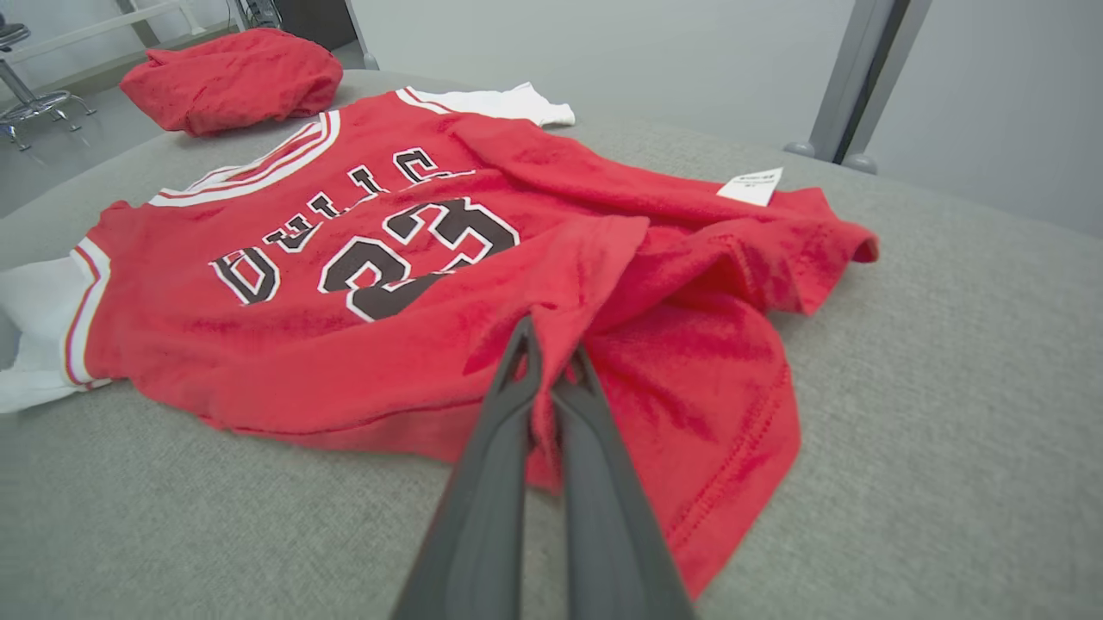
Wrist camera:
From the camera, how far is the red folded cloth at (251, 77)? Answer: 36.4 cm
